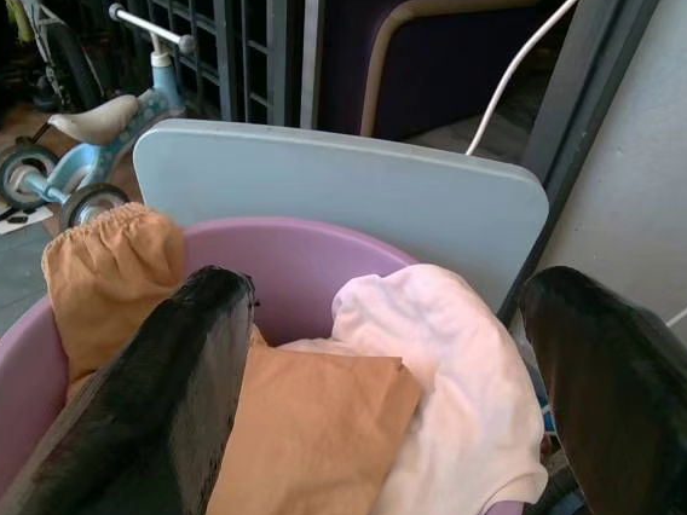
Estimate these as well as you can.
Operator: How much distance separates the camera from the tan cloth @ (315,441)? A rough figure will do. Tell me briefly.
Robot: Looks like 31cm.
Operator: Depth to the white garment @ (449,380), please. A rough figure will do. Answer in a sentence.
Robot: I'd estimate 34cm.
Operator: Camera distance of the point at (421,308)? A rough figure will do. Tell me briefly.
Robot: 37cm.
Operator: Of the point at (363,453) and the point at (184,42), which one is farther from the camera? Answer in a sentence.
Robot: The point at (184,42) is further away.
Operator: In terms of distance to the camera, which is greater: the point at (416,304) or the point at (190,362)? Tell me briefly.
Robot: the point at (416,304)
